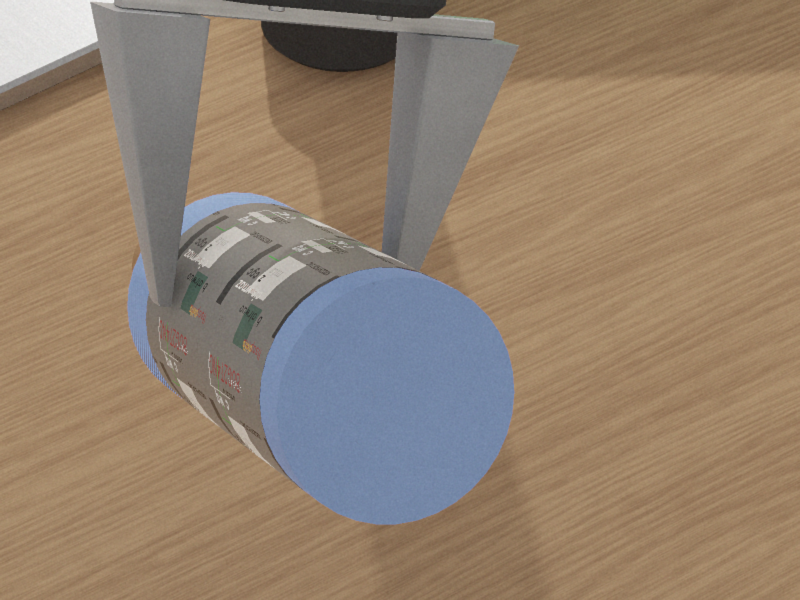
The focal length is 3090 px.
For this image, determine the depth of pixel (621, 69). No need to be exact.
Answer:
Roughly 128 centimetres from the viewpoint.
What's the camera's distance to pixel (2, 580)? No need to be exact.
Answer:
I'd estimate 105 centimetres.
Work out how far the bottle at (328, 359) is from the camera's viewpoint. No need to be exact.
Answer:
Looks like 84 centimetres.
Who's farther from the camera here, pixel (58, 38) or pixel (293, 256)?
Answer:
Pixel (58, 38), it's more distant.
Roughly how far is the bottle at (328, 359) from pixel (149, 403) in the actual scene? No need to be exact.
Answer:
My estimate is 29 centimetres.
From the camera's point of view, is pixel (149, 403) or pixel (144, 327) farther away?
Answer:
Pixel (149, 403), it's more distant.
